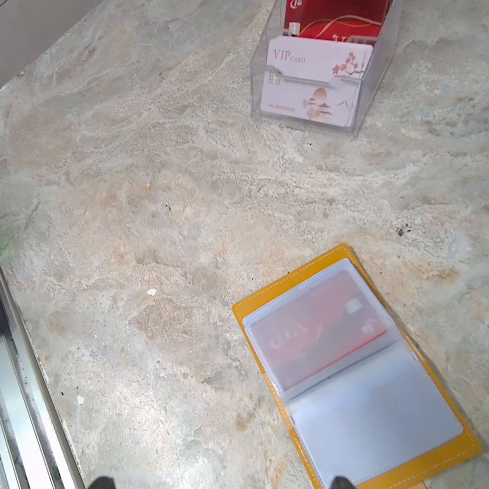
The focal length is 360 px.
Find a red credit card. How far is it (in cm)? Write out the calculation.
Position in the image: (328, 12)
Endpoints: (285, 11), (387, 11)
Size in pixels = 387 - 285 = 102 px
Actual size ≈ 8.6 cm
Depth = focal length · actual size / size in pixels = 360 · 8.6 / 102 = 30.4 cm
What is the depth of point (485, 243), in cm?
26.4
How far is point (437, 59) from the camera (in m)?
0.32
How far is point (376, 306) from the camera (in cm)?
26.2
